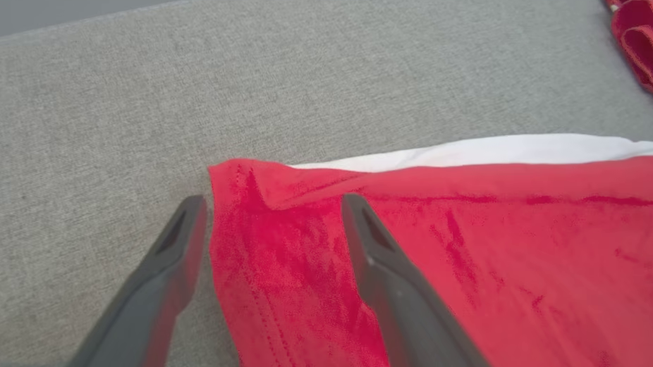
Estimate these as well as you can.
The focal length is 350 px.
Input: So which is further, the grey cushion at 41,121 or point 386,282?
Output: grey cushion at 41,121
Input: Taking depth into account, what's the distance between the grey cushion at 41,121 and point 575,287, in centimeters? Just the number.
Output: 26.3
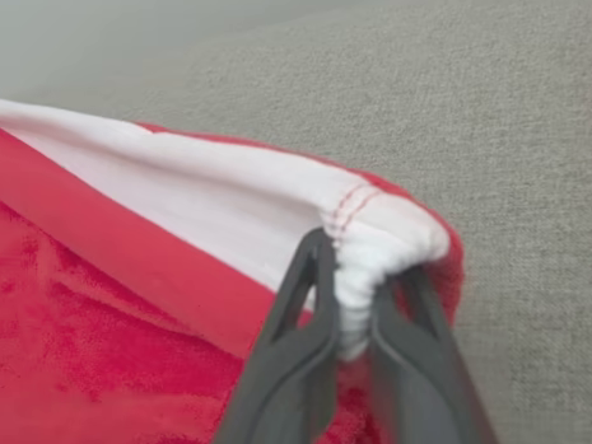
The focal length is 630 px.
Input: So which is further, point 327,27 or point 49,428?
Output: point 327,27
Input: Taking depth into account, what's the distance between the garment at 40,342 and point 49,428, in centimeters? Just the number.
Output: 3.0
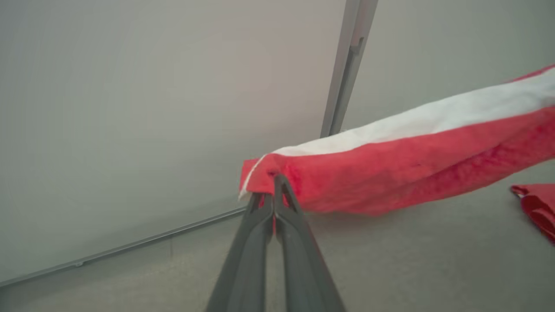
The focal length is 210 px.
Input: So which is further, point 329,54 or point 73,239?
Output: point 73,239
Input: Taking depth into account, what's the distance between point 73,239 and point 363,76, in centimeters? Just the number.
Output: 65.7
